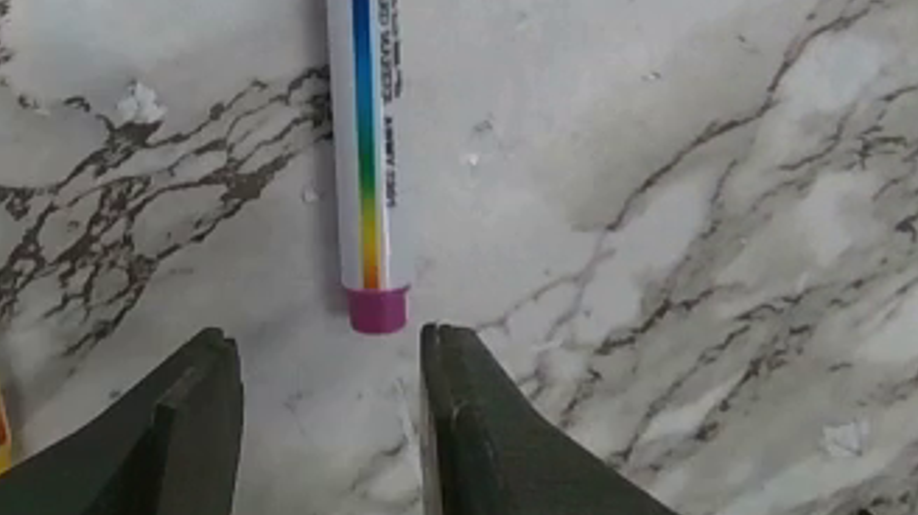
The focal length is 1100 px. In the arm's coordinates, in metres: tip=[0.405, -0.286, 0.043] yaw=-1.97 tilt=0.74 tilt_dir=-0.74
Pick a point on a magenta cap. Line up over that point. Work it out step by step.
Magenta cap: pixel (379, 312)
Where the gripper would land: (286, 304)
Offset right in the image ≈ 0.012 m
Offset up in the image ≈ 0.000 m
Image right, in the arm's axes = (cos(yaw), sin(yaw)) = (cos(-1.97), sin(-1.97)) = (-0.389, -0.921)
Image up, in the arm's axes = (-sin(yaw), cos(yaw)) = (0.921, -0.389)
Move = offset right × image right + offset up × image up = 0.012 × (-0.389, -0.921) + 0.000 × (0.921, -0.389) = (-0.005, -0.011) m
Target = tip + move = (0.405, -0.286) + (-0.005, -0.011) = (0.400, -0.297) m
Distance to move = √((-0.005)² + (-0.011)²) = 0.012 m
Lined up to begin with (within 0.02 m)? 0.012 < 0.02, so yes
